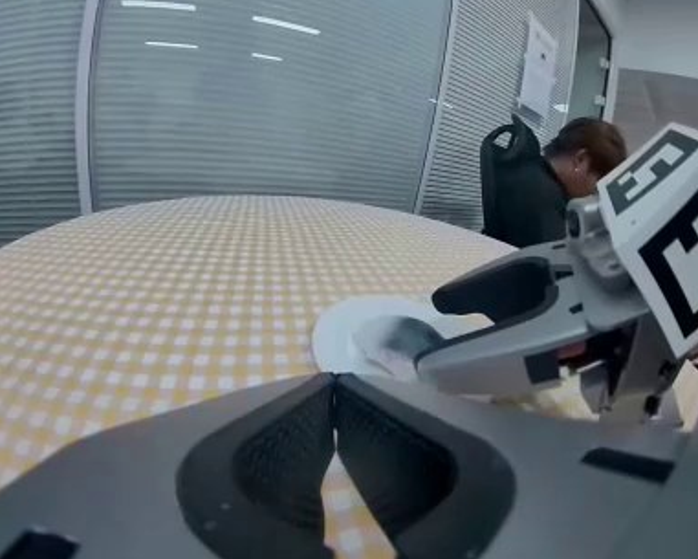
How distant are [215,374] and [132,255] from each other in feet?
0.75

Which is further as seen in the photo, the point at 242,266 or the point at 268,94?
the point at 268,94

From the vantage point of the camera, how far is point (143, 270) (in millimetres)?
266

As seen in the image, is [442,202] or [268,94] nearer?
[268,94]

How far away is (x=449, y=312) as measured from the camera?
9.04 inches

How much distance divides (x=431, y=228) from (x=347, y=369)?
1.649 feet

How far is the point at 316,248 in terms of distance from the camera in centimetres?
40.8

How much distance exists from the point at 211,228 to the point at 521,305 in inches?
16.70

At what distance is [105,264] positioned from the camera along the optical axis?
0.838 ft

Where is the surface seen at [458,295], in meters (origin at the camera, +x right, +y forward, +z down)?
(0.089, 0.220, 0.014)

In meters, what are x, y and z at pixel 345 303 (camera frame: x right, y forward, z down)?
(-0.003, 0.273, 0.024)

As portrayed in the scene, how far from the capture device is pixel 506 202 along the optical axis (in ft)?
2.34

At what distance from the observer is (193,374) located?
17.4cm

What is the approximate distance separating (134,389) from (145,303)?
10.2 cm

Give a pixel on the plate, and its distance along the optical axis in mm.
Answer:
(347, 332), 234 mm

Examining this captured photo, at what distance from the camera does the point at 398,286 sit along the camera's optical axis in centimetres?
34.6

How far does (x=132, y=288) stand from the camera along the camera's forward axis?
0.23 meters

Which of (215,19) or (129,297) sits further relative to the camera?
(215,19)
